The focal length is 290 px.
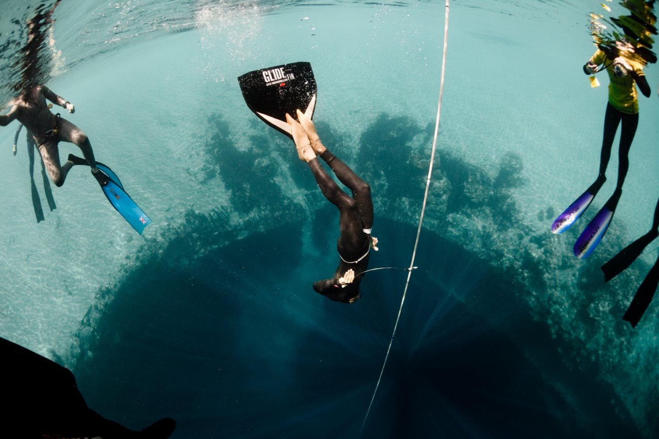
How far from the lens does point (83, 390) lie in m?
8.69

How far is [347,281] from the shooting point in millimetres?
5031

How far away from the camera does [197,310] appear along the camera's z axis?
30.3 feet

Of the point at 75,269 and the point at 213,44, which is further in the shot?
the point at 213,44

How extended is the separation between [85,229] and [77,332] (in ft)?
16.1

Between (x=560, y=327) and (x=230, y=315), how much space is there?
34.8 ft

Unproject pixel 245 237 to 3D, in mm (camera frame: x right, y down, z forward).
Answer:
(-3173, 683, 10891)

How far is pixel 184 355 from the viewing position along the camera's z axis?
8688mm

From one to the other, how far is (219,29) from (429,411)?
2607 cm

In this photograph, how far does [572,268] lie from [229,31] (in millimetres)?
26393

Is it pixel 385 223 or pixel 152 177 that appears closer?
pixel 385 223

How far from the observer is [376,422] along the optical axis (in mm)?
7824

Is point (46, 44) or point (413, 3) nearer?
point (46, 44)

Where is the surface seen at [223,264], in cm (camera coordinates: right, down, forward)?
(-376, 159, 1020)

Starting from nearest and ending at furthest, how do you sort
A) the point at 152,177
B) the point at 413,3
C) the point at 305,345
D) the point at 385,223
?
the point at 305,345 < the point at 385,223 < the point at 152,177 < the point at 413,3

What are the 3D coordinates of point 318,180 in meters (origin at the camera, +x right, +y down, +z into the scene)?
(-0.18, -0.63, 4.71)

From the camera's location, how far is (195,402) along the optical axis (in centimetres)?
816

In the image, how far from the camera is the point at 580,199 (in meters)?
7.14

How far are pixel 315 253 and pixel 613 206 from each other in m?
8.23

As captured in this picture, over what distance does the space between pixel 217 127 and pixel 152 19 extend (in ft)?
20.9

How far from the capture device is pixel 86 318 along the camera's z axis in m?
9.84

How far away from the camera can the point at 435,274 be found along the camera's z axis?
32.1 feet

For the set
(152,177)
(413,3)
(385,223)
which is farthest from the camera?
(413,3)
